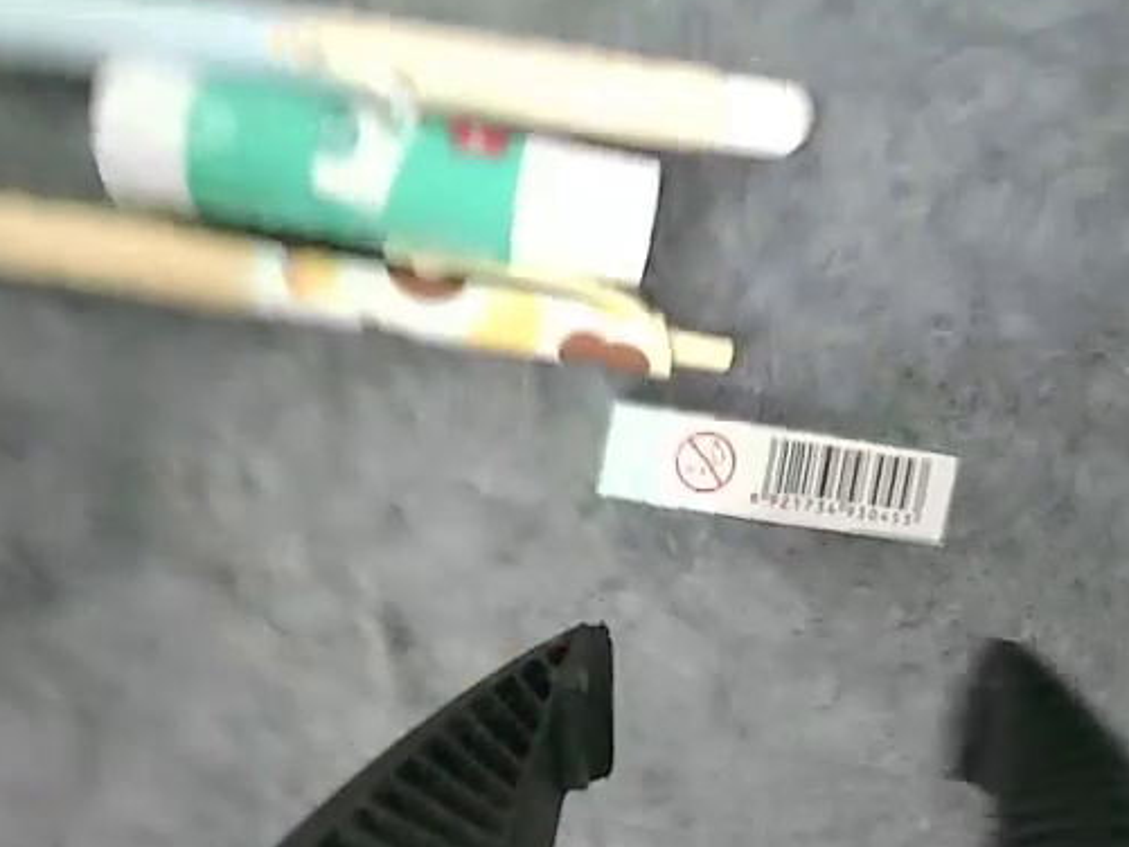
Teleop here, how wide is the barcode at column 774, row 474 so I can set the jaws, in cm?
approx. 1.1 cm
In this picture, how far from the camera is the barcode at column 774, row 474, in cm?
approx. 17.3 cm
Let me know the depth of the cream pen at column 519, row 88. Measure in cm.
approx. 16.9 cm
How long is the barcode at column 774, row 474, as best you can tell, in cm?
approx. 2.8 cm
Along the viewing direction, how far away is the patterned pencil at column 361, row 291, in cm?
approx. 16.5 cm
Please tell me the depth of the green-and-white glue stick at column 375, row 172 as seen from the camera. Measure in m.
approx. 0.155 m
